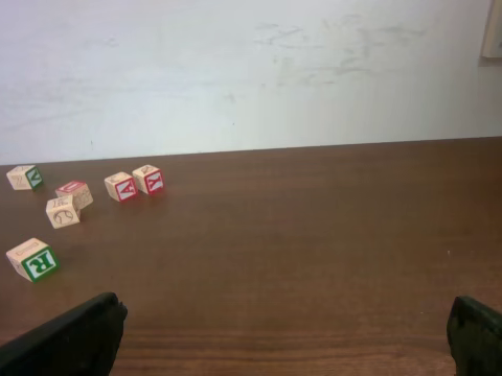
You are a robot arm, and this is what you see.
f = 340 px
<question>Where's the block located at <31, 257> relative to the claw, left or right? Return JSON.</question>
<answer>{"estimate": "left"}</answer>
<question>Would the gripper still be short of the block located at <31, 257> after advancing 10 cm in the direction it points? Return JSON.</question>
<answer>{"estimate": true}</answer>
